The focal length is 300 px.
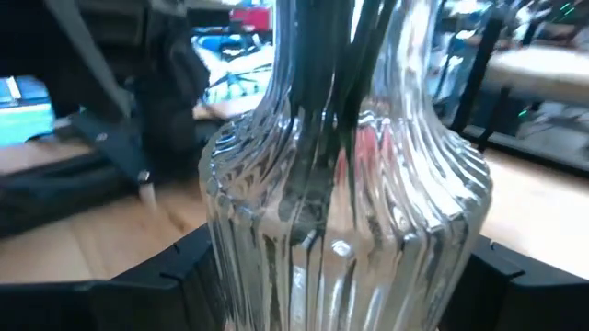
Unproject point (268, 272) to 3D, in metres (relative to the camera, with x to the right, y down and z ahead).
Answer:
(-0.006, 0.022, 0.062)

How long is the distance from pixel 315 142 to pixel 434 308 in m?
0.05

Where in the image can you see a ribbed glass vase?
(345, 229)

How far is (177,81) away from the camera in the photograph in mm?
273

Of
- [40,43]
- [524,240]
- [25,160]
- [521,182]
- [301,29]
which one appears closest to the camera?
[301,29]

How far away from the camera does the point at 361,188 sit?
2.40 inches

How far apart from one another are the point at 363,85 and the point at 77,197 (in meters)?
0.28

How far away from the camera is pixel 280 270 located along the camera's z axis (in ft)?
0.20

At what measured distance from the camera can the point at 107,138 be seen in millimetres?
331

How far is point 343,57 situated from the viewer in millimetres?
60

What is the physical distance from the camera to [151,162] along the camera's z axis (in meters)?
0.30

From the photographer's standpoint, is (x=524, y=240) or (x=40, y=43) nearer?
(x=40, y=43)

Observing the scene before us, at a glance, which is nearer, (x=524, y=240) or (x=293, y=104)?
(x=293, y=104)

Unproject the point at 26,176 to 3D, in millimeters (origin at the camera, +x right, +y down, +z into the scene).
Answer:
(-231, 9, 252)

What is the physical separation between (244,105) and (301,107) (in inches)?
17.21

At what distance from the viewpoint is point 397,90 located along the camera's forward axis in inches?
2.53

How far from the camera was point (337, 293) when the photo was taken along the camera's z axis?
0.202 feet

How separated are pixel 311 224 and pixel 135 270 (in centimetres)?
3.8
